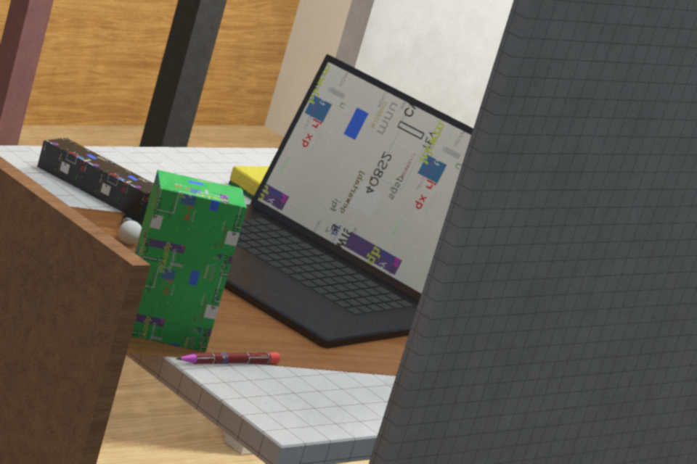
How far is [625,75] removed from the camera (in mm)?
2252

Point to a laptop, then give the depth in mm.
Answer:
[348,211], 2959 mm

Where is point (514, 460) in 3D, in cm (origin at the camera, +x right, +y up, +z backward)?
(16.9, -23.3, -239.9)

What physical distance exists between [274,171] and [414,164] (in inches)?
8.27

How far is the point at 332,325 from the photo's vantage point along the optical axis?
2.71 metres

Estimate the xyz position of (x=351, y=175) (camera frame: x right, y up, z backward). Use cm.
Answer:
(0.3, 7.2, -296.9)

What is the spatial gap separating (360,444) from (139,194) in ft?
1.87

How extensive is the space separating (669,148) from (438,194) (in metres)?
0.59

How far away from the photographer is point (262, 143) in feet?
21.53

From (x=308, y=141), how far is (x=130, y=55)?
10.866 feet

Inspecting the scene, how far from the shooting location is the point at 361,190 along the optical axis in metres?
2.96

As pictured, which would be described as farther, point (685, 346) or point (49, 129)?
point (49, 129)

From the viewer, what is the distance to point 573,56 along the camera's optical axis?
2189mm

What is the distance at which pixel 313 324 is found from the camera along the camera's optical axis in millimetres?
2698

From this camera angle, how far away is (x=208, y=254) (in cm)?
252.0

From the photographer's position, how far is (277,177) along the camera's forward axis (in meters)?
3.03

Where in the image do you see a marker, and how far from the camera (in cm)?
(231,358), 254.3 cm

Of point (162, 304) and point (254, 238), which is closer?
point (162, 304)

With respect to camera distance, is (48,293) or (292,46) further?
(292,46)
